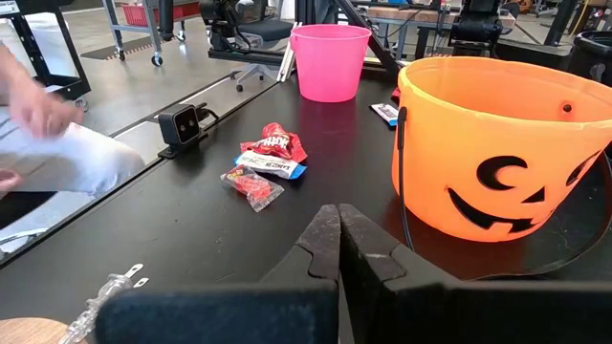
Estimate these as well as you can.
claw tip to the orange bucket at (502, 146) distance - 0.17 m
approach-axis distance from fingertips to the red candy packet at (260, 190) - 0.21 m
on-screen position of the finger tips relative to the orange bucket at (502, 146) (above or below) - Below
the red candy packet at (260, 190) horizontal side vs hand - Left
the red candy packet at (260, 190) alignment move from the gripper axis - Left by 0.06 m, down by 0.08 m
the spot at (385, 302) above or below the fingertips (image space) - Below
